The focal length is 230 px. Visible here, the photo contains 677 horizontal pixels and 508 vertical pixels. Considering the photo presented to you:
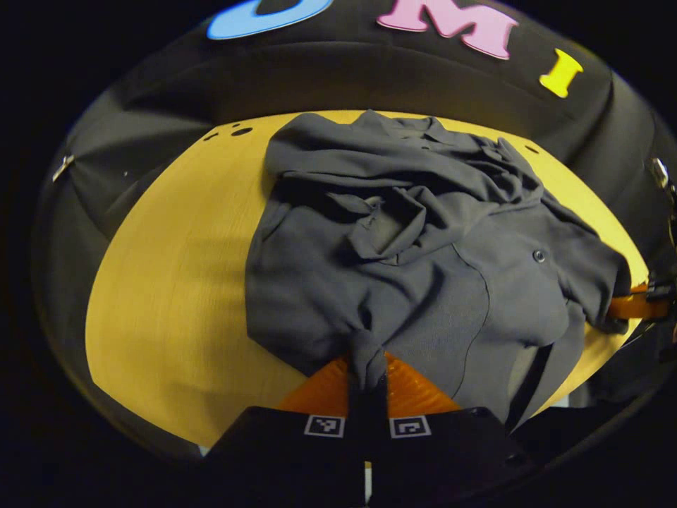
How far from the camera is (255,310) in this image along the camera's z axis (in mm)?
156

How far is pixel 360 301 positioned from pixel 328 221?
0.292 ft

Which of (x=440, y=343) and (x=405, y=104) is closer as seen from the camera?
(x=440, y=343)

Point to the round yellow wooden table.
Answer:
(165, 296)

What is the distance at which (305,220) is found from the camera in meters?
0.206

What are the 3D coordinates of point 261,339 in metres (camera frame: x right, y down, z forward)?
(-0.056, 0.067, 0.143)

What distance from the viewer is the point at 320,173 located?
0.219 meters

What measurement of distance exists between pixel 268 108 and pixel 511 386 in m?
0.756

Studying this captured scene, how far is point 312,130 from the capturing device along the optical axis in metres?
0.240

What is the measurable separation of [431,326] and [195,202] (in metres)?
0.325

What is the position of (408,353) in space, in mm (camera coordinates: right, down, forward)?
(44, 73, 128)

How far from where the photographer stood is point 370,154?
0.213 m

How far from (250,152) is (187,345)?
14.19 inches

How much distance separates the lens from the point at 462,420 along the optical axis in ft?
0.171

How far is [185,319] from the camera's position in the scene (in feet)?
0.510

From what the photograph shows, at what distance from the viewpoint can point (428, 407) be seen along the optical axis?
7.1 cm

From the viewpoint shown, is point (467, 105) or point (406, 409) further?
point (467, 105)

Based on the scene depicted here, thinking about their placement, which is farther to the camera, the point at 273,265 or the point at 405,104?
the point at 405,104

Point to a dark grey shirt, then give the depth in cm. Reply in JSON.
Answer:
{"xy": [412, 261], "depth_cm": 17.3}
